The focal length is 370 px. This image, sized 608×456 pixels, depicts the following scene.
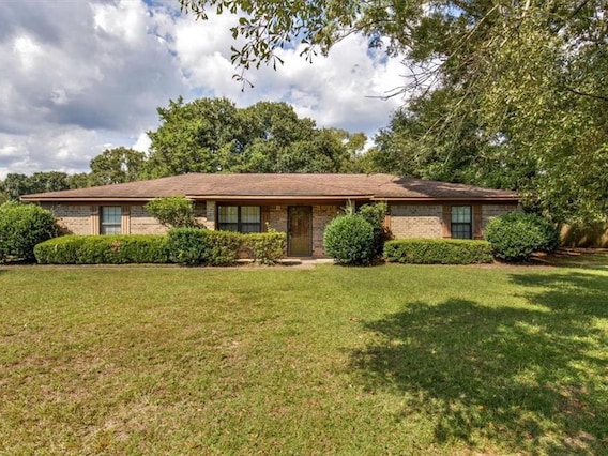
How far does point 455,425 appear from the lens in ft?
10.2

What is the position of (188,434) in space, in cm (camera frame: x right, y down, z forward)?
(-93, 166, 293)

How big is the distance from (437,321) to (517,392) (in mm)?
2402

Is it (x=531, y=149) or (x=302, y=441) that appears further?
(x=531, y=149)

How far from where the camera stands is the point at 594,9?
7.14m

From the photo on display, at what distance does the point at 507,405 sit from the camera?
342 cm

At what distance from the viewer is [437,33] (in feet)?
29.7

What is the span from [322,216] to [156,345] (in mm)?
10639

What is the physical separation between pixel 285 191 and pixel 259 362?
10339 millimetres

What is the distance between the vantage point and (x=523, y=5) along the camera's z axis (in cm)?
535

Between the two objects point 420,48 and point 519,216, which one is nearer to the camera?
point 420,48

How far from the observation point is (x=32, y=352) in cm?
455

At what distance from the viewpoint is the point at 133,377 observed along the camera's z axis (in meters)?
3.94

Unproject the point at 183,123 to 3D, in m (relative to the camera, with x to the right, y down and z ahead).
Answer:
(-9.62, -8.32, 29.07)

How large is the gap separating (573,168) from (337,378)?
5097 millimetres

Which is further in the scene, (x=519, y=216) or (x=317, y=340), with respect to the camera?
(x=519, y=216)

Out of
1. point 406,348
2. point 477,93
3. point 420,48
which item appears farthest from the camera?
point 420,48

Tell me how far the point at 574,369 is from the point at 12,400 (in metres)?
5.87

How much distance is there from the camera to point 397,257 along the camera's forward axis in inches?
522

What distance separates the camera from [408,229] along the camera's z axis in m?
14.7

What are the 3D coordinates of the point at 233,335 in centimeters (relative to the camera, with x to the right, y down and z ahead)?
(-103, 157, 533)

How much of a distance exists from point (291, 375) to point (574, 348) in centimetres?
381

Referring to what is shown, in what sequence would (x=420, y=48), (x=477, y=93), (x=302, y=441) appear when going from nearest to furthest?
1. (x=302, y=441)
2. (x=477, y=93)
3. (x=420, y=48)
